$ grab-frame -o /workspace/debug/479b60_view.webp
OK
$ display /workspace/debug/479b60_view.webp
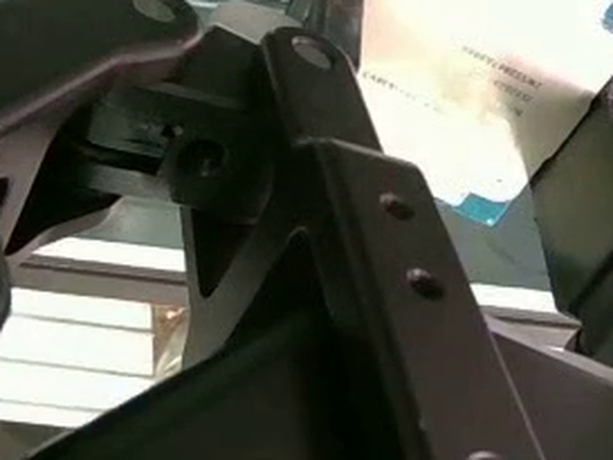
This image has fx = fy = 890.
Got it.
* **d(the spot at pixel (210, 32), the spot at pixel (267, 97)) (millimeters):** 15
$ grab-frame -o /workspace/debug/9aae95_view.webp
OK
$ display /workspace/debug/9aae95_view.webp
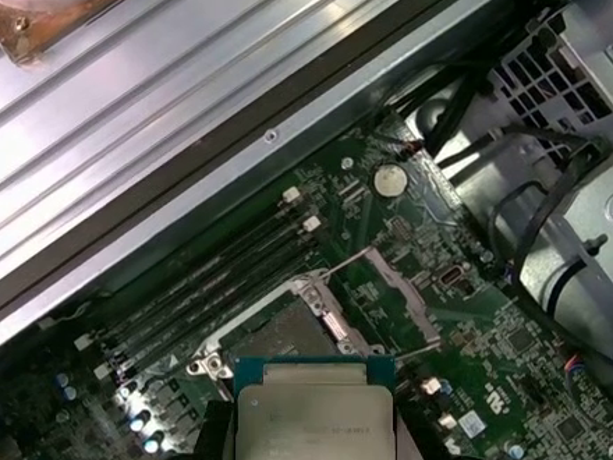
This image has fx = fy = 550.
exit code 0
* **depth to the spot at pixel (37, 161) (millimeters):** 354
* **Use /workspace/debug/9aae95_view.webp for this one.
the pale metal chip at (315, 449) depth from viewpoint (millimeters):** 148
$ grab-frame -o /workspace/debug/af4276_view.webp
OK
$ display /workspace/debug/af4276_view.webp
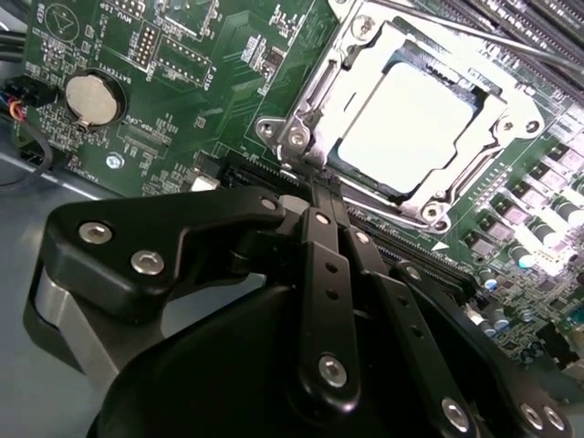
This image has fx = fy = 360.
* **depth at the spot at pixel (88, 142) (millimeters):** 157
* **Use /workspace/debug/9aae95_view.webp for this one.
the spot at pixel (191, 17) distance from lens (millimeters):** 361
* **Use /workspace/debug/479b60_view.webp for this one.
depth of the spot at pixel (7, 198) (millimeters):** 92
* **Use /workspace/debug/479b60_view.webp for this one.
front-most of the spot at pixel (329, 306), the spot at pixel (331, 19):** spot at pixel (329, 306)
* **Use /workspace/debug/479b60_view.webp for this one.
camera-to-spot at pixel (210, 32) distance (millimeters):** 115
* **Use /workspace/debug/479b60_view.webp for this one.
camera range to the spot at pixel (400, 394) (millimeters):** 70
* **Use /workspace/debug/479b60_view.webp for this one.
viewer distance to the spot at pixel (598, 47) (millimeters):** 139
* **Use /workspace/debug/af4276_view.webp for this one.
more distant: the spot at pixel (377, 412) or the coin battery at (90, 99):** coin battery at (90, 99)
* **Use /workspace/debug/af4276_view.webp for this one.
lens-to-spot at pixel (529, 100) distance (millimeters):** 141
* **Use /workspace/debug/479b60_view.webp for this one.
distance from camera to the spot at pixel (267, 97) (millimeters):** 106
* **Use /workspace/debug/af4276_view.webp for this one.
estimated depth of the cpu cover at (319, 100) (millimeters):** 139
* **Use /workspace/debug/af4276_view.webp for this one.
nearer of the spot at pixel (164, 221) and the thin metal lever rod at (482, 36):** spot at pixel (164, 221)
